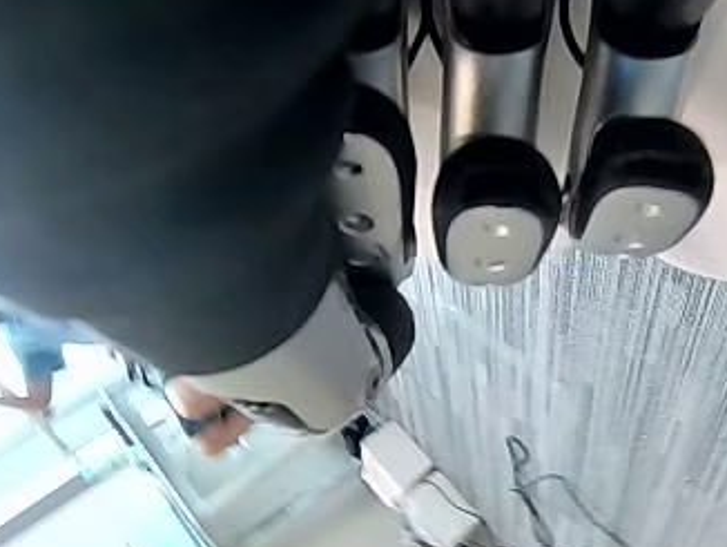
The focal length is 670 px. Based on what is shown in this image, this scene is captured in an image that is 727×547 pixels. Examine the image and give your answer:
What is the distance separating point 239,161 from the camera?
0.226ft

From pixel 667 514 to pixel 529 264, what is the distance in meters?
1.231

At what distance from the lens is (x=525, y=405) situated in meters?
1.415

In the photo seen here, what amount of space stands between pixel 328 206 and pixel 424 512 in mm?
2233

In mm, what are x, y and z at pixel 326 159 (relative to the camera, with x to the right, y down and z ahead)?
(-4, -13, 80)

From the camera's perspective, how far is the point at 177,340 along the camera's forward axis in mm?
85

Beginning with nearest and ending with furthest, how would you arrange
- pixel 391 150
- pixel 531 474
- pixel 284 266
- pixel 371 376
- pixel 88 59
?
pixel 88 59 < pixel 284 266 < pixel 391 150 < pixel 371 376 < pixel 531 474

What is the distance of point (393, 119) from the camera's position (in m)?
0.106

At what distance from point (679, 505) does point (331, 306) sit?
120.7 centimetres

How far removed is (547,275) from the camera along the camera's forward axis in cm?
111.6

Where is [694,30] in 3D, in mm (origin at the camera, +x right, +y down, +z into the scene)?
(47, -34, 95)

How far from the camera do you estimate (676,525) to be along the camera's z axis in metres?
1.128

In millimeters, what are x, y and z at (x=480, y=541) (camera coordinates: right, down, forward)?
(390, 898, 2149)

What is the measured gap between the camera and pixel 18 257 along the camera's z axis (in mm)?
69

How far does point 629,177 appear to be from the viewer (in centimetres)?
10.2

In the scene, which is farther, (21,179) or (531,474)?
(531,474)

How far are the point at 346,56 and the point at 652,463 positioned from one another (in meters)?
1.194

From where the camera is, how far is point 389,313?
13.8cm

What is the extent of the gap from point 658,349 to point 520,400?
1.658ft

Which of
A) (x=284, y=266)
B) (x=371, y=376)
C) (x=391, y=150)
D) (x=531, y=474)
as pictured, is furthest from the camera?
(x=531, y=474)

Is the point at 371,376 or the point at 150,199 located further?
the point at 371,376

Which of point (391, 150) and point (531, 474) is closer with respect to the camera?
point (391, 150)

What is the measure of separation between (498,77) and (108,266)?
0.065 meters
